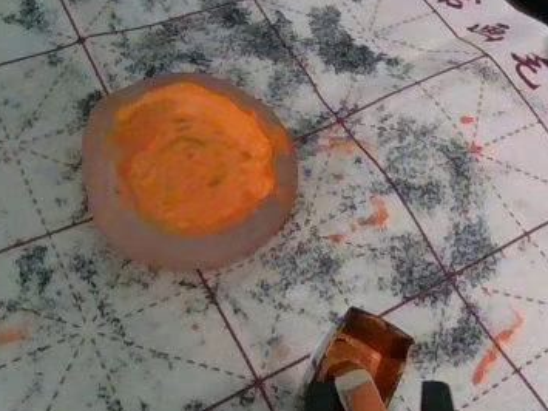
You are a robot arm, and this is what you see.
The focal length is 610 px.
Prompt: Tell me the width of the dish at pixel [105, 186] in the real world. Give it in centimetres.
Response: I'd estimate 9.3cm.

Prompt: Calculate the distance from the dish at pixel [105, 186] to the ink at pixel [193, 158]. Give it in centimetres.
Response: My estimate is 3.9cm.

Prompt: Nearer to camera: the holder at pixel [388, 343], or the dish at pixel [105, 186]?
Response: The holder is nearer.

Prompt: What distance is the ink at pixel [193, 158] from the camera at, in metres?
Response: 0.273m, roughly.

